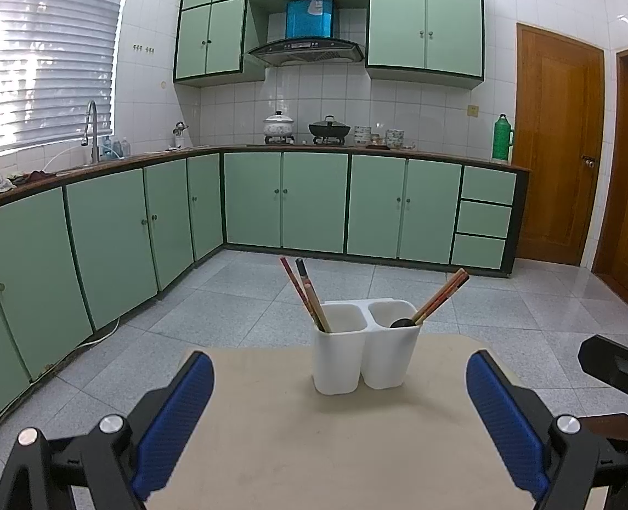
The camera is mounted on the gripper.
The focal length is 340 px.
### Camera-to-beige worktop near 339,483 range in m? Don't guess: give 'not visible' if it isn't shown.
0.3

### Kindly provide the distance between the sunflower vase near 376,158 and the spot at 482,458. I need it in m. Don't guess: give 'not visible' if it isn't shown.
not visible

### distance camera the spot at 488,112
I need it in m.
2.2

